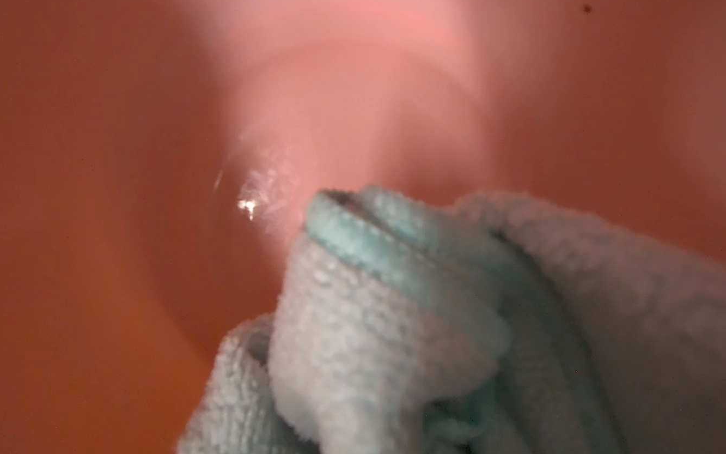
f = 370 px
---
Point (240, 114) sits 11.3 cm from the camera.
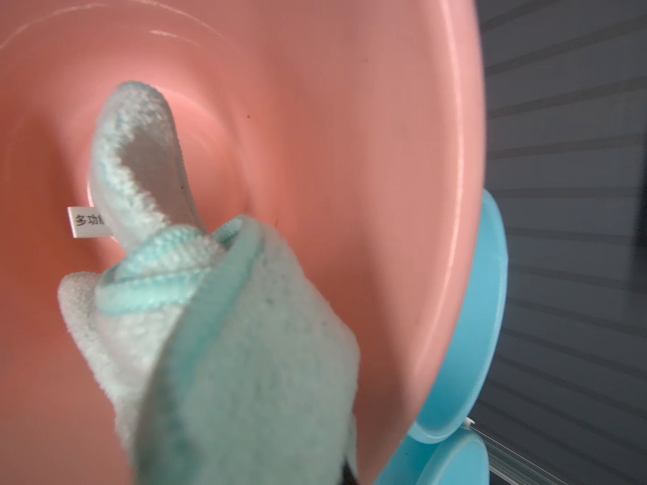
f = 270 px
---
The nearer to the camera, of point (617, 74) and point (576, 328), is point (617, 74).
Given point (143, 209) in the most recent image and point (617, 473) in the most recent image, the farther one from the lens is point (617, 473) in the most recent image.
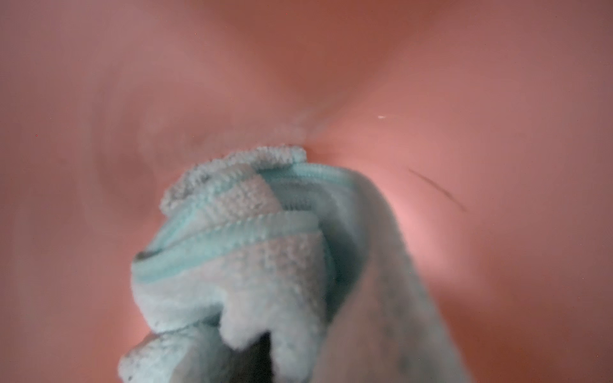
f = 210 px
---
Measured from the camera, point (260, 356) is 6.9 cm away.
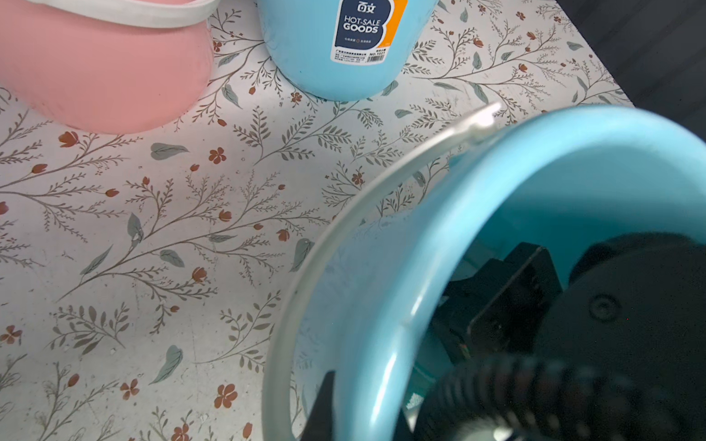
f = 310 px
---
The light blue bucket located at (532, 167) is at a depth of 7.4 cm.
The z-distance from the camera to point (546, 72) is 44.9 cm.
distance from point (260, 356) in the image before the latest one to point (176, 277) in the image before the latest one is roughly 3.6 cm
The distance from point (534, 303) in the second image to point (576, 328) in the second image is 5.5 cm.
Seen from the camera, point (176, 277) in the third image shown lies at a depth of 6.8 cm.
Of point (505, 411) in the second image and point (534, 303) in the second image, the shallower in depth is point (534, 303) in the second image.
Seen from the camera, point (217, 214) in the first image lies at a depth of 12.0 cm.
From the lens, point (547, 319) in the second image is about 46.7 cm away.
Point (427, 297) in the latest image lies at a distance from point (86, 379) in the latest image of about 28.1 cm.
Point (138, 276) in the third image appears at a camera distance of 7.0 cm.
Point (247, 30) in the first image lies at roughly 10.1 cm from the camera.
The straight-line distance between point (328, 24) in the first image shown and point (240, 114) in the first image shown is 3.6 cm.
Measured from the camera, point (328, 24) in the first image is 10.1 cm away.
